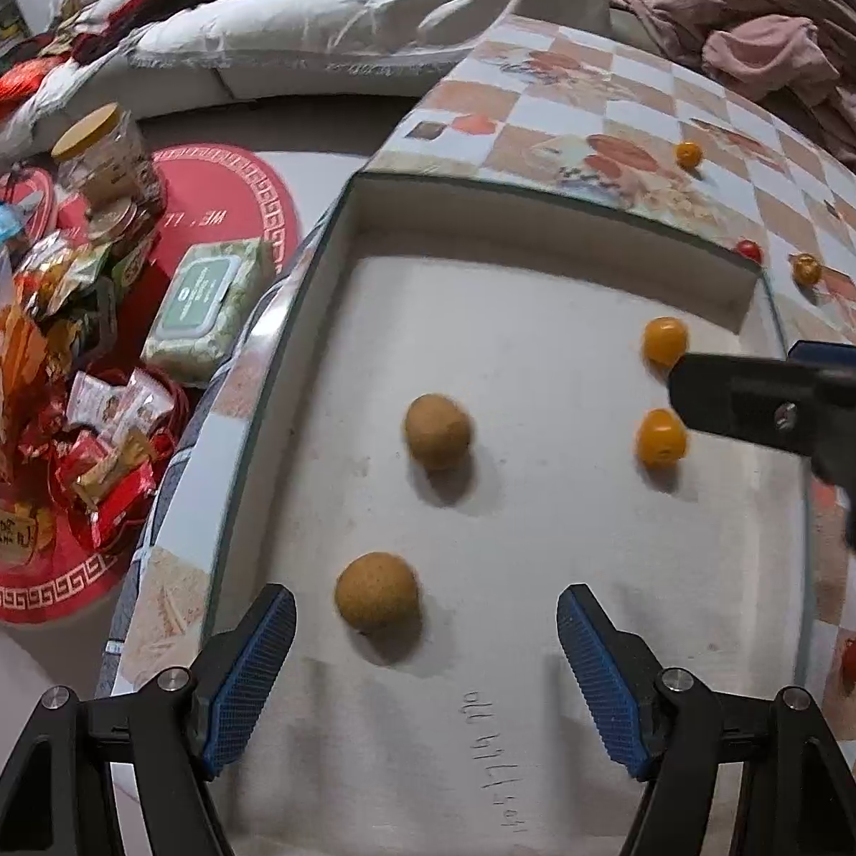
Prompt: How far away from the viewer does the white tray at [443, 772] sit?
A: 5 inches B: 3 inches
Response: A

Prompt: I'm wondering whether the round tan-brown fruit at [375, 593] is less wide than 1.6 inches.
A: Yes B: No
Response: A

